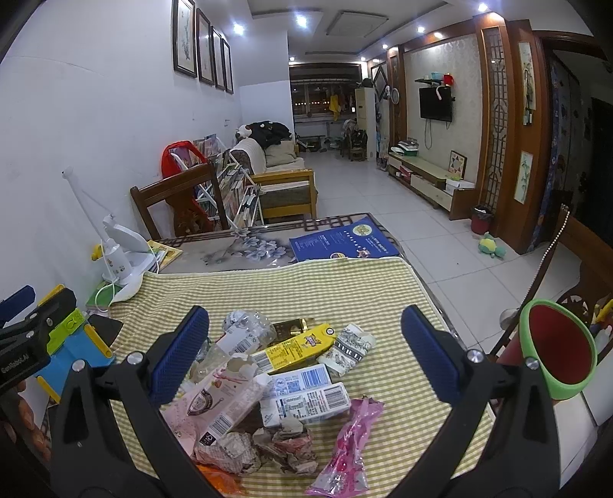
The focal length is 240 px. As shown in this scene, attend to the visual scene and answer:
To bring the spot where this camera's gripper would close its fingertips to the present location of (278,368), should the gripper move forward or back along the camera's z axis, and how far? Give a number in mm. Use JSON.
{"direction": "forward", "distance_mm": 162}

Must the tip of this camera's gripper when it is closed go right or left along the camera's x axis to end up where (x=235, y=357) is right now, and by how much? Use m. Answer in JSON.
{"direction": "left", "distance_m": 0.085}

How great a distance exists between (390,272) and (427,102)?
323.7 cm

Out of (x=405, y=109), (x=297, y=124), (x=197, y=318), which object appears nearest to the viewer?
(x=197, y=318)

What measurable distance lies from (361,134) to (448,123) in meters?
2.445

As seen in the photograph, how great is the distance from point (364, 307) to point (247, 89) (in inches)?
147.69

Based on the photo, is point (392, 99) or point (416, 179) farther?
point (392, 99)

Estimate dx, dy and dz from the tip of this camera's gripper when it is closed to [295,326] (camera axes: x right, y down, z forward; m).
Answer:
(-0.017, 0.113, 0.265)

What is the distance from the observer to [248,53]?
248.3 cm

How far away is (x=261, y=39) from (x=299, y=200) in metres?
2.425

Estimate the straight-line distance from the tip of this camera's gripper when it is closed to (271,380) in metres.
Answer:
0.210

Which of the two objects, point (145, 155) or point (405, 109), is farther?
point (405, 109)

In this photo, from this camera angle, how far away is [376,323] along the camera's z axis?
0.400m

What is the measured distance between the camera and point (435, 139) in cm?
275.8

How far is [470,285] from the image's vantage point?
141.3cm

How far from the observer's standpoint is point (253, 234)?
751 millimetres

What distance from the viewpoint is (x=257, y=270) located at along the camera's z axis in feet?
1.882

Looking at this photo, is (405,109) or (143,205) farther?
(405,109)

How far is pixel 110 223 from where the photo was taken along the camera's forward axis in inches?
18.83

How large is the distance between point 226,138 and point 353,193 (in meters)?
1.769

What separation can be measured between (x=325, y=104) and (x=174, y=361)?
6450 mm

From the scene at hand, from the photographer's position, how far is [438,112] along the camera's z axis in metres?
2.419

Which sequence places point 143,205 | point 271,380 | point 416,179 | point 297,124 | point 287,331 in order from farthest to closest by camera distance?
point 297,124 → point 416,179 → point 143,205 → point 287,331 → point 271,380

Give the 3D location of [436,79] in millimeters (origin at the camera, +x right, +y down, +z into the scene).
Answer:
(1657, -2025, 2115)

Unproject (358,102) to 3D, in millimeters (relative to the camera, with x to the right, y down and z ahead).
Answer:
(1172, -3028, 4461)

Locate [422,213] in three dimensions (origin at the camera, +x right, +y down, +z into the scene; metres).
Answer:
(1.346, -0.311, 2.468)

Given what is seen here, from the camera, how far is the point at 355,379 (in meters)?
0.311
